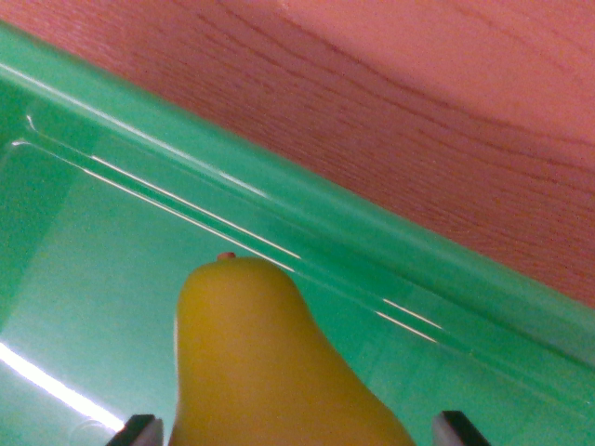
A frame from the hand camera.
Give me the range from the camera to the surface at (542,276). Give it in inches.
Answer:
10.3in.
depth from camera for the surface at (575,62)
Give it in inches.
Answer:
10.1in.
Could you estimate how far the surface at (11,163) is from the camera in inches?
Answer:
10.5in.
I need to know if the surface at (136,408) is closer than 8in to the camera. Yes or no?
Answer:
No.
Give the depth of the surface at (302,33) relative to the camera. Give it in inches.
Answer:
10.4in.
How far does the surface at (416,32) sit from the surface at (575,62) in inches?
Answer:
2.9in.
